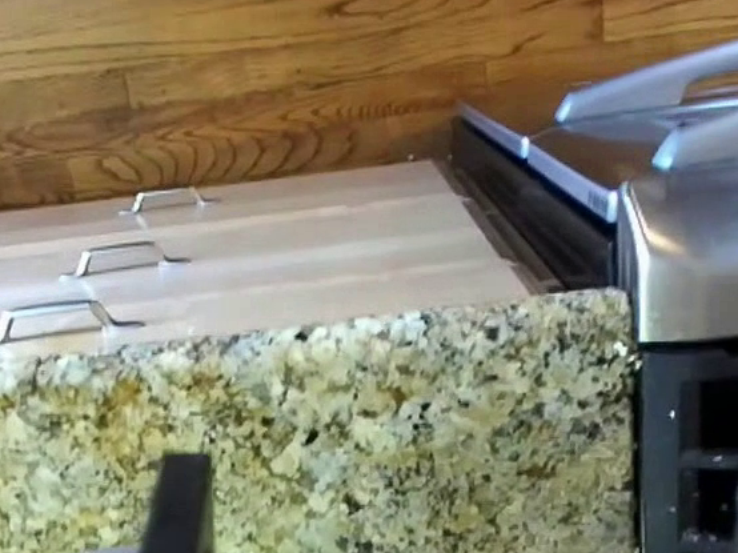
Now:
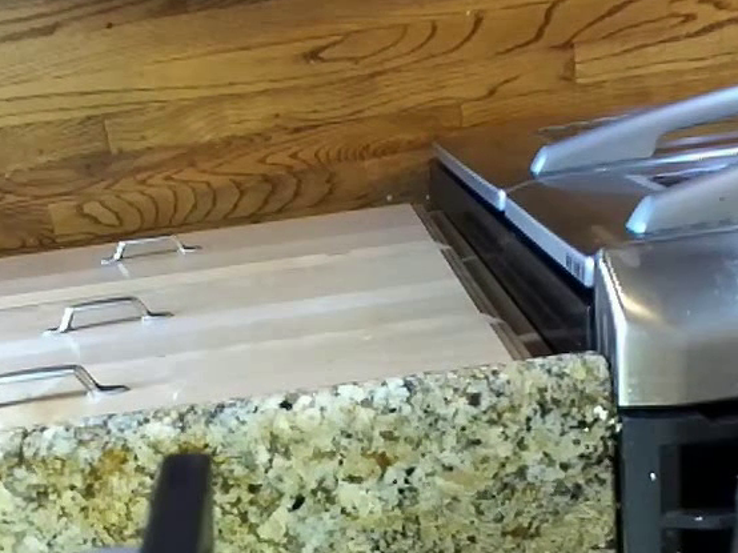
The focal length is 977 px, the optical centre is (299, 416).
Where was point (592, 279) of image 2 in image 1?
[615, 213]
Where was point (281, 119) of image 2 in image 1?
[303, 74]
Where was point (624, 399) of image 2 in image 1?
[644, 334]
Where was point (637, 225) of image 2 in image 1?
[663, 160]
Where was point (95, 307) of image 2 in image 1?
[112, 251]
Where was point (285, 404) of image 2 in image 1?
[301, 336]
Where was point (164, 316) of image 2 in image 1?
[181, 262]
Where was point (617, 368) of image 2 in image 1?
[638, 302]
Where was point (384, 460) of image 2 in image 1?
[399, 395]
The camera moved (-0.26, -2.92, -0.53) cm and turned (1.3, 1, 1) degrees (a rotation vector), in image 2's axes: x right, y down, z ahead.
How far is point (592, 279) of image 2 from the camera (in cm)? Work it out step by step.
In image 1: (615, 213)
Lens distortion: small
Corrected for the turn = (615, 213) rotated by (-1.3, -1, -1) degrees = (592, 232)
Shift in y = 232 − 279 = -47 px
Pixels from centre = 232 − 416 = -184 px
Depth = (focal length × move down − pixels from centre × move ahead) / shift = (977 × (-2.92) − (-184) × (-0.53)) / (-47) = (-2852.84 − 97.52) / (-47) = -2950.36 / (-47) = 62.8 cm
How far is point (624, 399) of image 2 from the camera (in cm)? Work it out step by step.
In image 1: (644, 334)
Lens distortion: small
Corrected for the turn = (644, 334) rotated by (-1.3, -1, -1) degrees = (623, 351)
Shift in y = 351 − 399 = -48 px
Pixels from centre = 351 − 416 = -65 px
Depth = (focal length × move down − pixels from centre × move ahead) / shift = (977 × (-2.92) − (-65) × (-0.53)) / (-48) = (-2852.84 − 34.45) / (-48) = -2887.29 / (-48) = 60.2 cm
